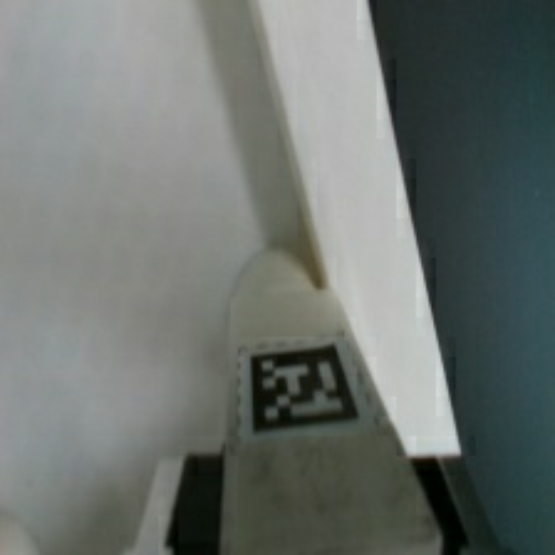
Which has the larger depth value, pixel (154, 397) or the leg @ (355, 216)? Pixel (154, 397), by depth.
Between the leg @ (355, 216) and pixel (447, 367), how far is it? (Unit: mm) Around 71 millimetres.
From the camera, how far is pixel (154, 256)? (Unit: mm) It's about 135 millimetres away.
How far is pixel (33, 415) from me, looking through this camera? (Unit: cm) I'd estimate 13.9 centimetres.
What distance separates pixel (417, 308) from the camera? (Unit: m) Looks like 0.123 metres.
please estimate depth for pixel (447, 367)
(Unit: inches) 6.3 inches or so.
